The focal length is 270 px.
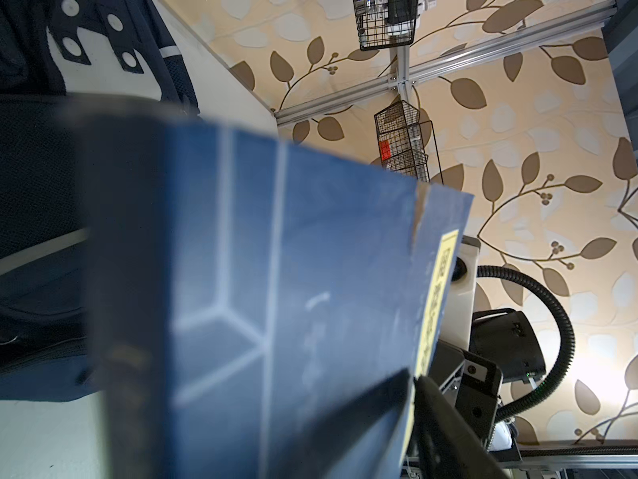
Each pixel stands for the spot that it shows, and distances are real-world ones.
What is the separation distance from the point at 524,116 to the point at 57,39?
0.907m

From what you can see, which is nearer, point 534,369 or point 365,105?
point 534,369

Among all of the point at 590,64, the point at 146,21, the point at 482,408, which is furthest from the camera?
the point at 590,64

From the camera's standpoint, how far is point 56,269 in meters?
0.230

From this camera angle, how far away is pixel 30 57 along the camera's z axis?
240mm

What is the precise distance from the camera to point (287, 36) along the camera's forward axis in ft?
1.973

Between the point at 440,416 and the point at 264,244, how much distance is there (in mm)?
68

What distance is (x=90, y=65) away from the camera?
28.3cm

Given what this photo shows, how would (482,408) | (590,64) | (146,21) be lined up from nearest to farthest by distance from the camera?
1. (482,408)
2. (146,21)
3. (590,64)

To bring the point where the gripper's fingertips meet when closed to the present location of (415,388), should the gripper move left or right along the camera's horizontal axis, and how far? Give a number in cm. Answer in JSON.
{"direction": "right", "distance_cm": 2.6}

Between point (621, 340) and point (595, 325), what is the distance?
0.209ft

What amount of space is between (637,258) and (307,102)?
0.967 metres

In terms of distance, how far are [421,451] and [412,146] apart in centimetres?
75.2

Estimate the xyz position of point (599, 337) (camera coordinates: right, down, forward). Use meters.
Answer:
(0.710, 0.233, 0.615)

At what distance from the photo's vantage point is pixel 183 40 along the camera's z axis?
0.510 metres

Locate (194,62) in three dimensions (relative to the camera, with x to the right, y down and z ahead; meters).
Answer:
(-0.233, -0.312, 0.527)

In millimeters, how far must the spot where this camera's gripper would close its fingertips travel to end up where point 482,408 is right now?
169

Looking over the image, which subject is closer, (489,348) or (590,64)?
(489,348)

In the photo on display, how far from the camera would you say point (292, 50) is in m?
0.639

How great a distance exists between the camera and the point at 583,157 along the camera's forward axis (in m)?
0.634

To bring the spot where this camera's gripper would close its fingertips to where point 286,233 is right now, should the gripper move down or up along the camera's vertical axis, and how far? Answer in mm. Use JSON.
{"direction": "up", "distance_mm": 52}

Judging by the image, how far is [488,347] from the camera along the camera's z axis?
250 mm

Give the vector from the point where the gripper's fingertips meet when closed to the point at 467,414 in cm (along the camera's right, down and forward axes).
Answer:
(10.6, 7.4, 10.0)

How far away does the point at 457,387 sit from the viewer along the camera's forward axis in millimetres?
193

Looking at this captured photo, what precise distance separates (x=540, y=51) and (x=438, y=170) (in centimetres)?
39.0

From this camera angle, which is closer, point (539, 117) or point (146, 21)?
point (146, 21)

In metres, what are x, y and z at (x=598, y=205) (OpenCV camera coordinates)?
(0.717, -0.081, 0.622)
